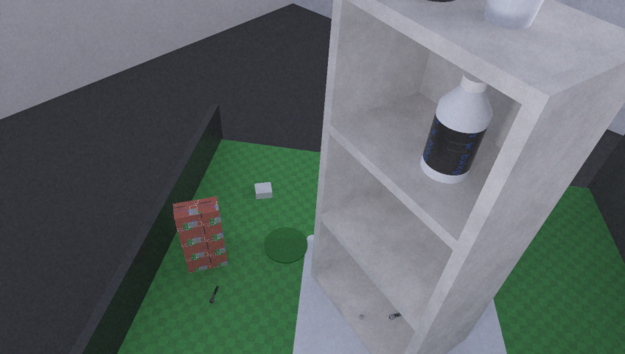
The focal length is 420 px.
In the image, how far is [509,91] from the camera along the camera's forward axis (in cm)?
36.5

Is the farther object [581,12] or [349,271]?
[349,271]

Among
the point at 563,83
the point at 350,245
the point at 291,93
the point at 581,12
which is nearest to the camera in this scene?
the point at 563,83

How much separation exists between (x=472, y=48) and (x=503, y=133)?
259 mm

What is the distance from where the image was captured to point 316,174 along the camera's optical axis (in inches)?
47.12

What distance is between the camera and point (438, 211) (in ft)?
1.721

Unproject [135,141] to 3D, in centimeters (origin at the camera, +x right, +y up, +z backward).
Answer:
(-101.7, 20.1, -240.6)

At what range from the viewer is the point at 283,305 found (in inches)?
35.36

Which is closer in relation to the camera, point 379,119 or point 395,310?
point 379,119

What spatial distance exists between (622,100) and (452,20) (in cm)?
20.8

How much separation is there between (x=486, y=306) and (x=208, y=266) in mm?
583

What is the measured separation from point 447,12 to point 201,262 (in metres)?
0.719

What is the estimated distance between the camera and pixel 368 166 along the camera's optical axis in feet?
1.955

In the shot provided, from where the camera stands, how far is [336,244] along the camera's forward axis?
0.897 m

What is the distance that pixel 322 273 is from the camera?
93.8 centimetres

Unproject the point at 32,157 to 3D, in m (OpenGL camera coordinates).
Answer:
(-1.515, 0.106, -2.272)

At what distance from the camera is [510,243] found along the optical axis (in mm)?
569
